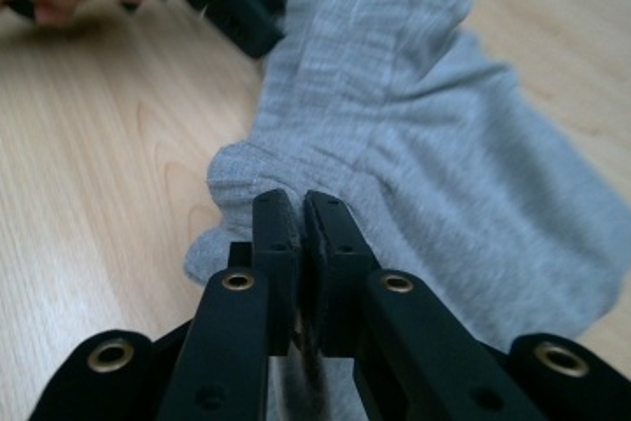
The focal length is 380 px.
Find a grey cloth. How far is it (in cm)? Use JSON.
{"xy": [400, 127], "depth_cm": 20.7}
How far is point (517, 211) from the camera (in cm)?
19.1
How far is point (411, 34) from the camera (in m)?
0.222
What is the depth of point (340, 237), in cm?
8.6
